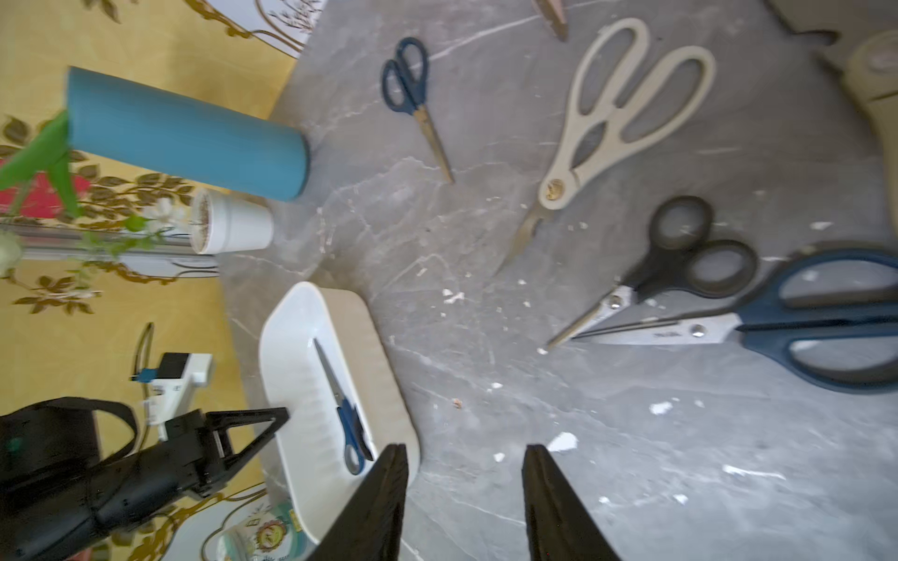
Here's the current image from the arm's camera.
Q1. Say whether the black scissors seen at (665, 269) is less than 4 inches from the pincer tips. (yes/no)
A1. No.

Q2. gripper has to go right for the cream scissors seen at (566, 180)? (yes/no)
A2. Yes.

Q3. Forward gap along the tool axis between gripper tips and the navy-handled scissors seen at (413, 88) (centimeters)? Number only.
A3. 31.4

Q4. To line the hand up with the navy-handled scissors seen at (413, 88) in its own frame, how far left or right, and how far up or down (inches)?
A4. left by 2.0 and up by 4.3

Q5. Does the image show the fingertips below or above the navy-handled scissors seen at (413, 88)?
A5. Below.

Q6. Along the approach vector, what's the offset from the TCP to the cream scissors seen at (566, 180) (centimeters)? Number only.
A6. 19.1

